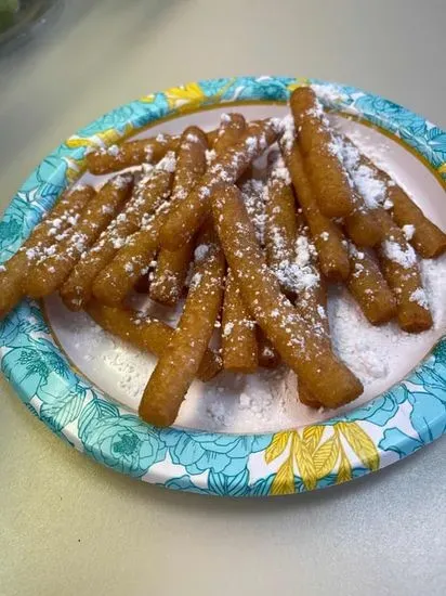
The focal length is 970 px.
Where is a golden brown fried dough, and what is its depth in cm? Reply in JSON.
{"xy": [277, 306], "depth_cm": 43.6}
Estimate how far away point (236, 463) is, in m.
0.41
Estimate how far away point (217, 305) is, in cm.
45.3
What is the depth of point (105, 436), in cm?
42.8
